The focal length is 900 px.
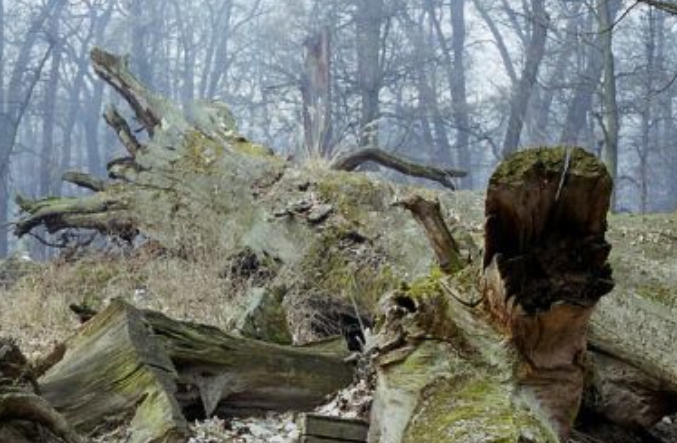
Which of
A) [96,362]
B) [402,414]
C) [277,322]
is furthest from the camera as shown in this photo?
[277,322]

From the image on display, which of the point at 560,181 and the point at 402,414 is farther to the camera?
the point at 402,414

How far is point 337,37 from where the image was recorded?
2728 cm

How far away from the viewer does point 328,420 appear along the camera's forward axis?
15.1 ft

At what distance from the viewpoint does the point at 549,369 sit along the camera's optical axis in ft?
12.3

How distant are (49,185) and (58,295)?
91.0 ft

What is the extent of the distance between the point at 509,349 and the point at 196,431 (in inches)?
80.1

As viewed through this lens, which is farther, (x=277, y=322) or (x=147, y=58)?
(x=147, y=58)

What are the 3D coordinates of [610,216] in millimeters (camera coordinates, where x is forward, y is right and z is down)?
(6504, 1950, -40)

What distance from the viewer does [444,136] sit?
2852cm

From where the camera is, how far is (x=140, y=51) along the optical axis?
36517 millimetres

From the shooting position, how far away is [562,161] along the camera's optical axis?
3.08 metres

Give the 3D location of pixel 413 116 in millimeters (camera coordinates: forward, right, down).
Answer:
(25446, 2120, -2973)

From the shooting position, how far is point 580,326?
11.9 ft

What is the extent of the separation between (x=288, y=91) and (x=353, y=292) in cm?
1982

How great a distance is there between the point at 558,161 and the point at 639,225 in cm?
315

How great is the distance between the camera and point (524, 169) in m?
3.11

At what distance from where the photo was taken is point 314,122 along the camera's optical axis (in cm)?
1171

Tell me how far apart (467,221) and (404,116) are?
18776mm

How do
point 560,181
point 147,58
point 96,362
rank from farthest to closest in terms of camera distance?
1. point 147,58
2. point 96,362
3. point 560,181

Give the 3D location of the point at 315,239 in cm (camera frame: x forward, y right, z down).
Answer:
(802, -20, 16)

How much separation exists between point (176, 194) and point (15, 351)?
19.6 feet

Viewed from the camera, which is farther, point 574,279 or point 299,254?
point 299,254
